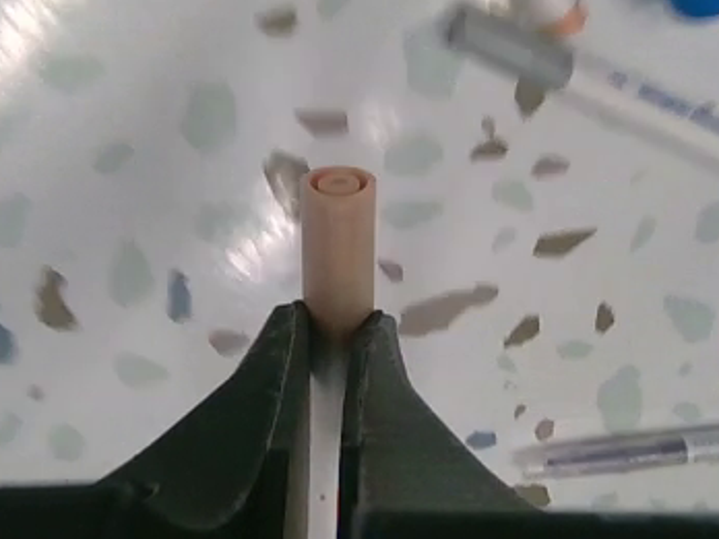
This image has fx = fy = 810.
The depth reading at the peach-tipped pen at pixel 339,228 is thirteen centimetres.
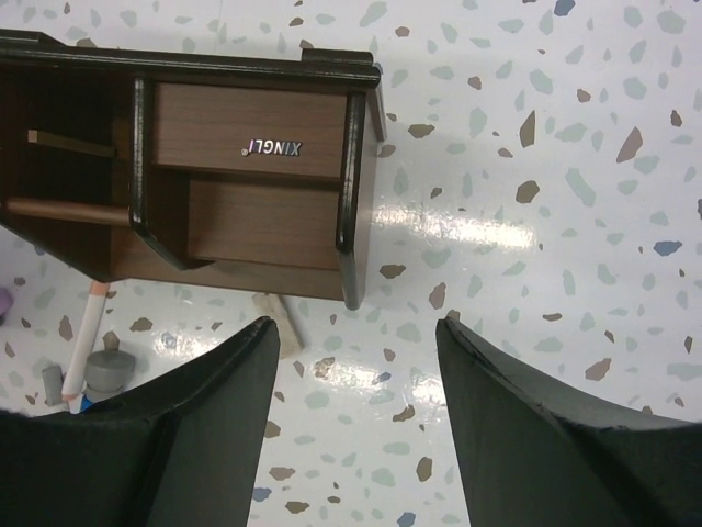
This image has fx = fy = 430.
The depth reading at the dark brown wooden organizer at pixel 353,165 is twenty centimetres.
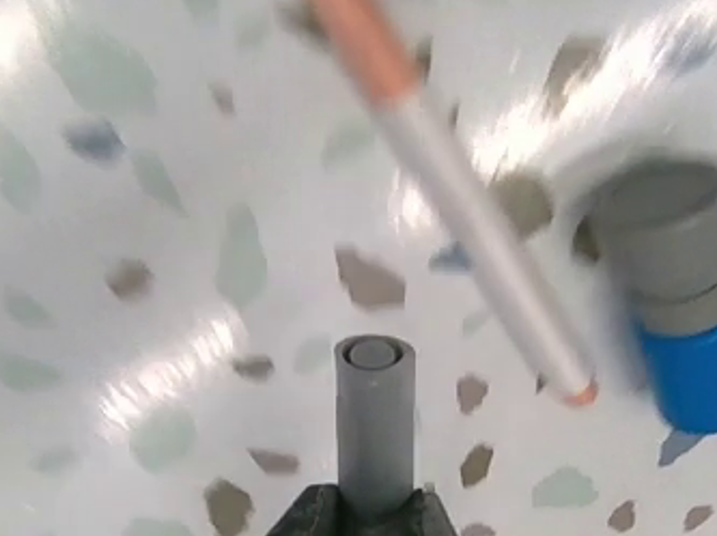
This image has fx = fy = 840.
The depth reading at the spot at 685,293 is eighteen centimetres.
